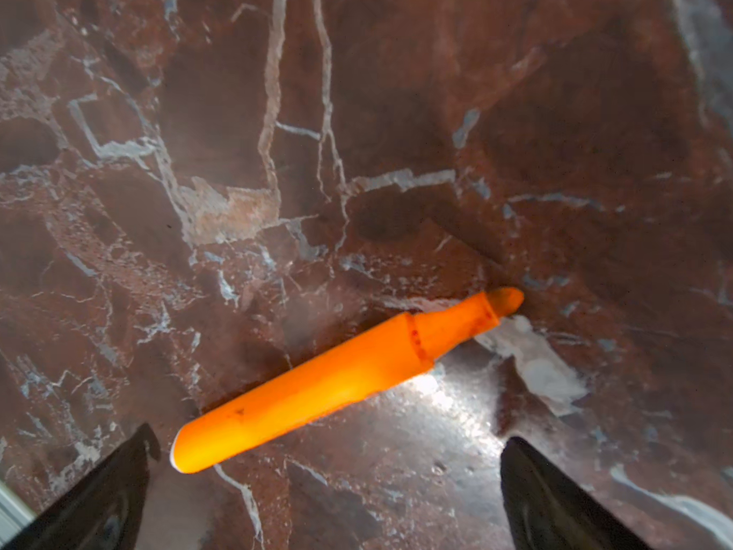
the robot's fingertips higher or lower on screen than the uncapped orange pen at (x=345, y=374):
lower
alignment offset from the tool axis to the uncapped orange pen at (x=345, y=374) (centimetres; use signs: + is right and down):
(0.7, -1.5)
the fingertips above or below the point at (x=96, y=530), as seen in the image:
above
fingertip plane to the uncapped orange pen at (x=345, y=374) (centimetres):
1.4
